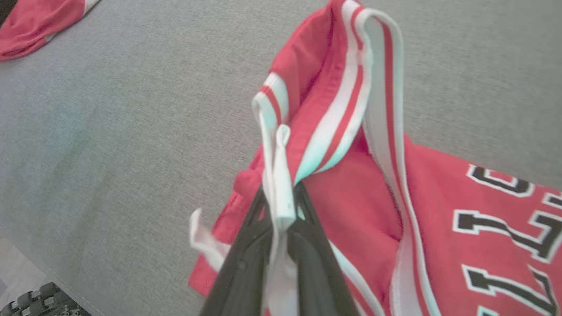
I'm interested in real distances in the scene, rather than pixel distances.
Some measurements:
direct distance pixel (103, 105)–pixel (509, 1): 40.0 centimetres
pixel (256, 51) depth: 24.2 centimetres
depth to pixel (509, 1): 23.2 centimetres
pixel (112, 230) to pixel (55, 134) straight line: 13.3 centimetres
farther of pixel (383, 250) and pixel (55, 134): pixel (55, 134)
nearer item, pixel (75, 34) vs pixel (103, 105): pixel (103, 105)
depth reading for pixel (112, 230): 21.1 centimetres
